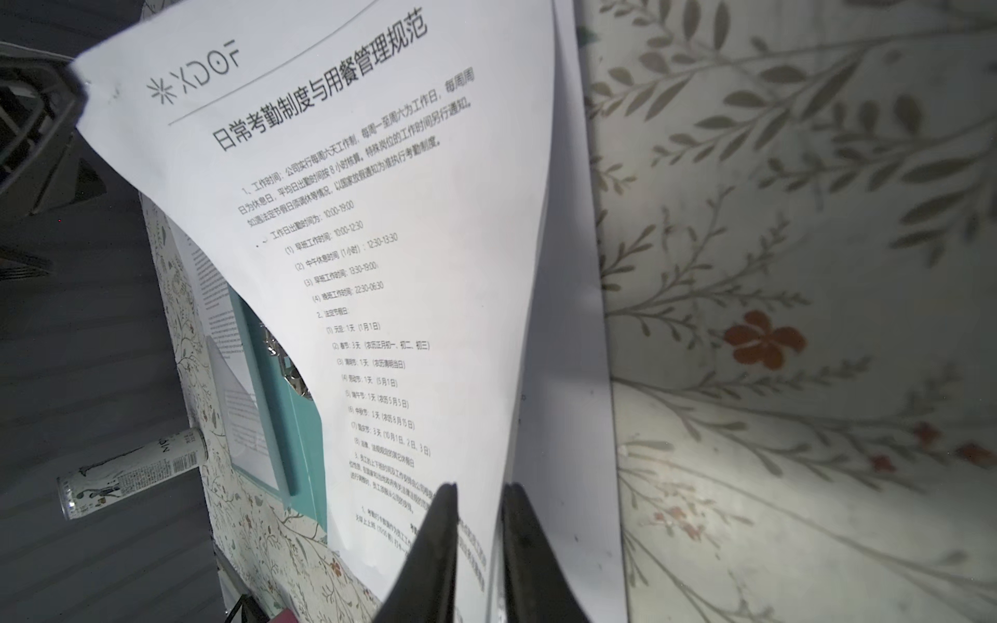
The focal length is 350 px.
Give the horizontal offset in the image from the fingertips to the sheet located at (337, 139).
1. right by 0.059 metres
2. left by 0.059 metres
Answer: 2. left by 0.059 metres
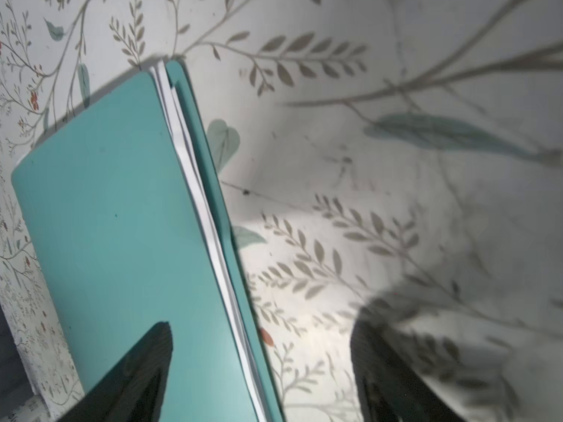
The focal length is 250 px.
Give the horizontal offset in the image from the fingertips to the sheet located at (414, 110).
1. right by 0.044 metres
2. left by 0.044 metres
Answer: 1. right by 0.044 metres
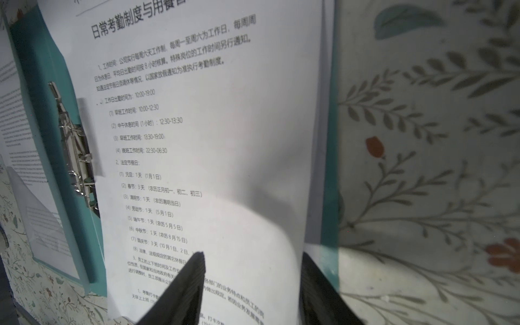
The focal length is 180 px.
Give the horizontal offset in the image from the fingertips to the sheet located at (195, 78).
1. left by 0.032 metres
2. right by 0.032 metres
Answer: 1. left by 0.032 metres
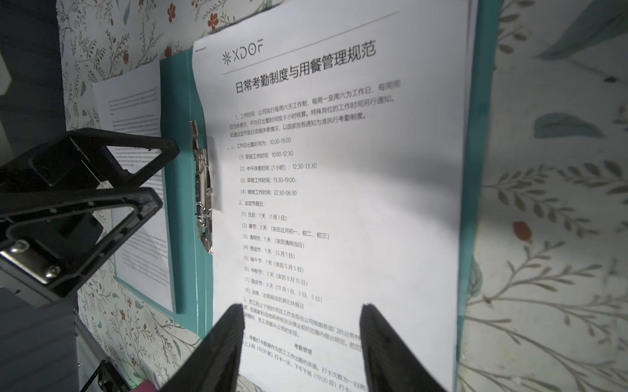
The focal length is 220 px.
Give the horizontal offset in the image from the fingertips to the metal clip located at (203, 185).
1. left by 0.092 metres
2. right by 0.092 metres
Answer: 1. left by 0.092 metres
